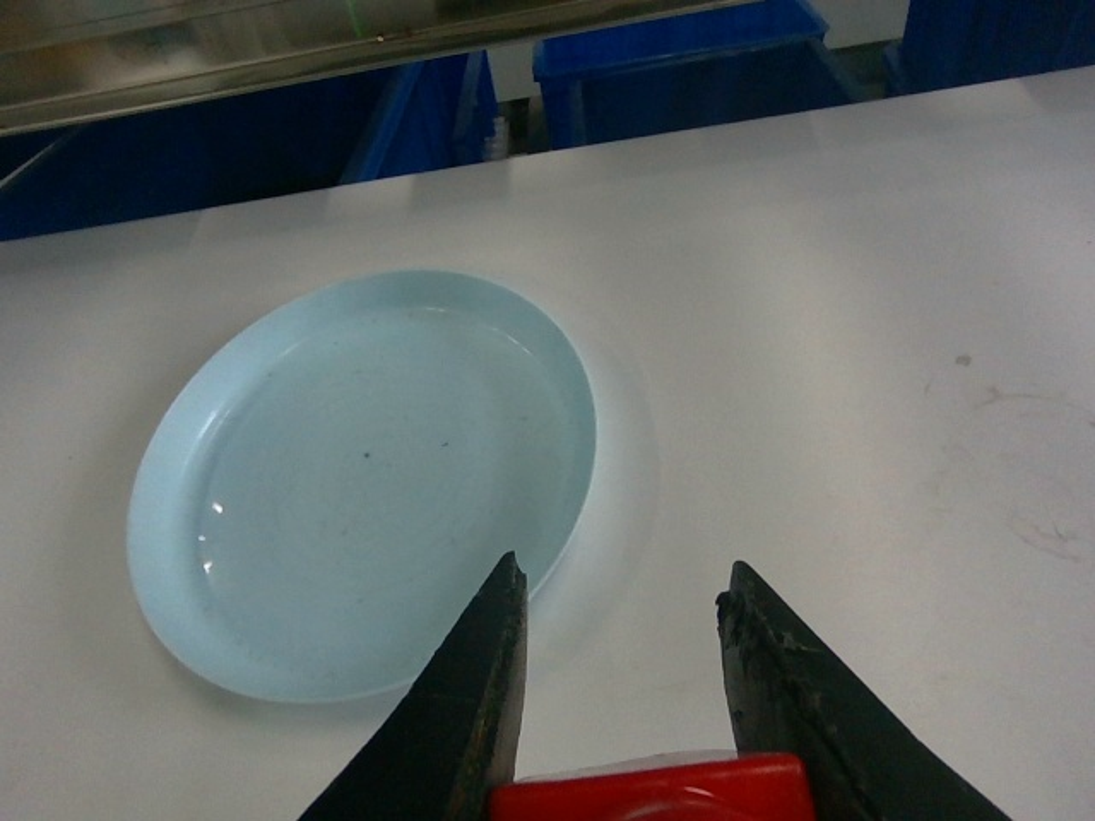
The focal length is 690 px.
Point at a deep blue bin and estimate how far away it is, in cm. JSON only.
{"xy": [416, 118], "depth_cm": 63.6}
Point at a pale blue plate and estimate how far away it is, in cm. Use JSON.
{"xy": [389, 435], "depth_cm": 28.7}
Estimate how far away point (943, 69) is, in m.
0.649
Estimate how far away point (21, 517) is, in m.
0.295
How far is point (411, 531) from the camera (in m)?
0.261
